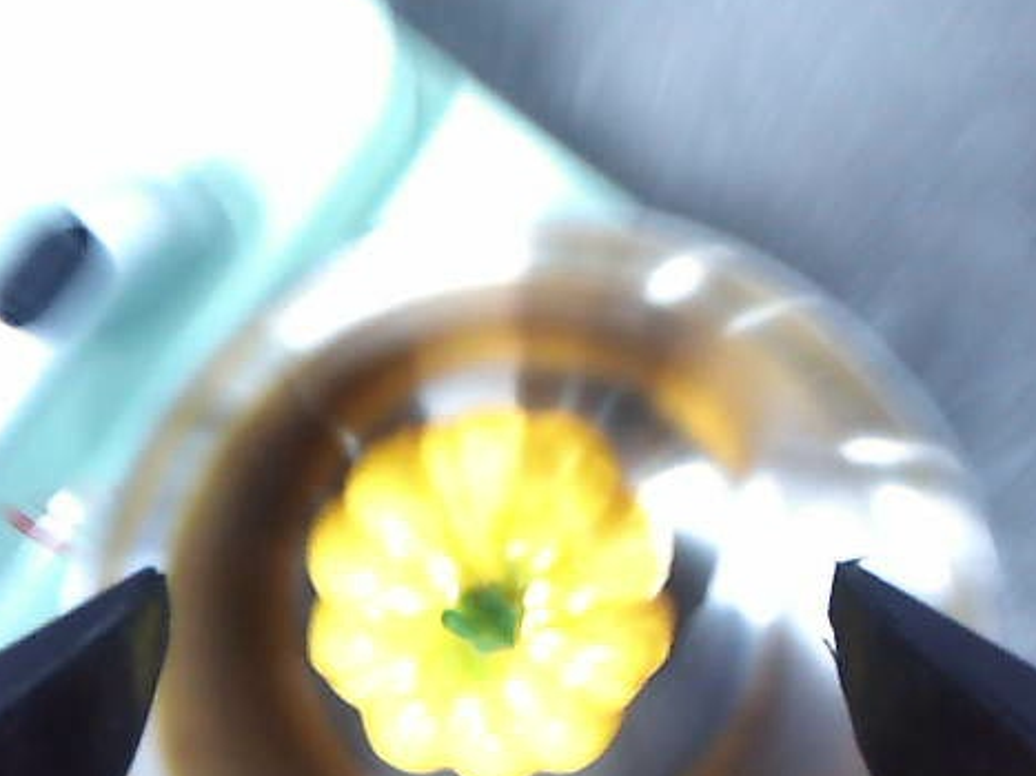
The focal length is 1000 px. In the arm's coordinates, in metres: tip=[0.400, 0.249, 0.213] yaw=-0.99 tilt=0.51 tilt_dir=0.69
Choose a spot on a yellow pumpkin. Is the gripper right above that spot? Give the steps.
Yellow pumpkin: at (489, 624)
Going straight down, the gripper lands at: (522, 556)
Offset right in the picture ≈ -0.007 m
Offset up in the picture ≈ -0.014 m
Picture right, in the arm's axes = (cos(yaw), sin(yaw)) = (cos(-0.99), sin(-0.99)) = (0.549, -0.836)
Picture up, in the arm's axes = (-sin(yaw), cos(yaw)) = (0.836, 0.549)
Move = offset right × picture right + offset up × picture up = -0.007 × (0.549, -0.836) + (-0.014) × (0.836, 0.549) = (-0.016, -0.002) m
Goal = tip + move = (0.400, 0.249) + (-0.016, -0.002) = (0.384, 0.247) m
Distance to move = √((-0.016)² + (-0.002)²) = 0.016 m
Lined up (within 0.02 m)? 0.016 < 0.02, so yes
